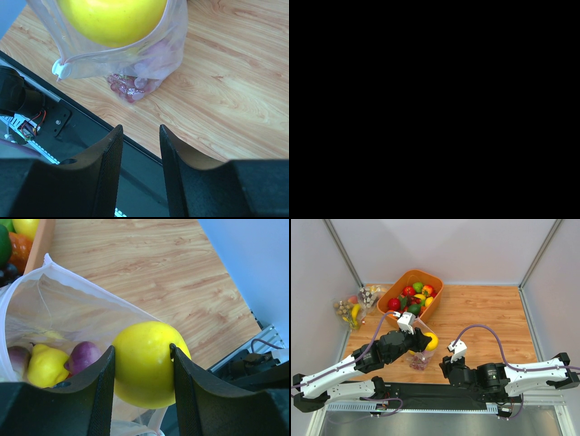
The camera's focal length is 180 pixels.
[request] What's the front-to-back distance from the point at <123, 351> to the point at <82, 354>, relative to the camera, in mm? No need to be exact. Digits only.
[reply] 162
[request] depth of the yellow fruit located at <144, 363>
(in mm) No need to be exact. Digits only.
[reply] 127
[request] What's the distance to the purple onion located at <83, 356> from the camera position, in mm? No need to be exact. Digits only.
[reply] 293
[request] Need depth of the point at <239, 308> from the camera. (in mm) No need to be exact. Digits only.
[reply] 654
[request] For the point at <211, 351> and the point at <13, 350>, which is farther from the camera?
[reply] point at <211, 351>
